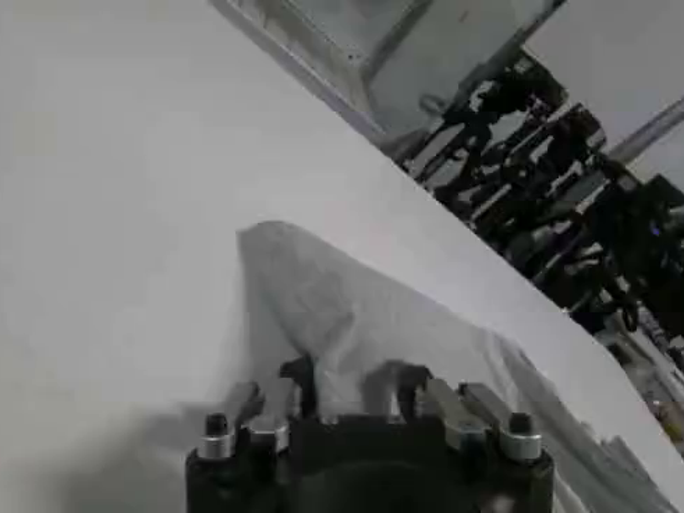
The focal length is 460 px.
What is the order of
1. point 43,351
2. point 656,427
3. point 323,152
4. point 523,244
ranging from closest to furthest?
1. point 43,351
2. point 323,152
3. point 656,427
4. point 523,244

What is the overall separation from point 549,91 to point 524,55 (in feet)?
0.578

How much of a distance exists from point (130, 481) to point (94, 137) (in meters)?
0.170

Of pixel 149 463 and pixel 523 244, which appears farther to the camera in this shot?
pixel 523 244

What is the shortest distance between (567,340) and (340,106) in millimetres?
598

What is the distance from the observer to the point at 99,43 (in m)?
0.291

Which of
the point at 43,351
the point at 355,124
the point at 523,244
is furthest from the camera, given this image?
the point at 523,244

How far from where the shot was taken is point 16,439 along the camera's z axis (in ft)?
0.408

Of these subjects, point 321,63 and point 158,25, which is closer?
point 158,25

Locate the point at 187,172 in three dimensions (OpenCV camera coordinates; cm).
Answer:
(-9.2, -5.0, 26.9)

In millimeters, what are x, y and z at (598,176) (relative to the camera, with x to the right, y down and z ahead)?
(813, -254, 1485)

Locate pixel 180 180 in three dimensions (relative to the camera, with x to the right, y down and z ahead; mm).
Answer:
(-92, -43, 260)

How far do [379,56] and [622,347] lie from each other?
123.5cm

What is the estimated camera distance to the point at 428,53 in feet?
3.414

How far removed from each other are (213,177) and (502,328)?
36.1 cm

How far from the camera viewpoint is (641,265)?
1.534 m

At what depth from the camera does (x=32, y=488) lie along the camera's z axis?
12.0cm

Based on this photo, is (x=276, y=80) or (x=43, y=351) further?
(x=276, y=80)

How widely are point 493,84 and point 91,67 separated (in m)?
1.091

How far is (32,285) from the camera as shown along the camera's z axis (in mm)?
157

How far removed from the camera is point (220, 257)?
0.792 feet

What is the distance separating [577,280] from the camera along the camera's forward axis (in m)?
1.455

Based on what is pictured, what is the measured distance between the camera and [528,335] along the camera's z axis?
56.3 cm
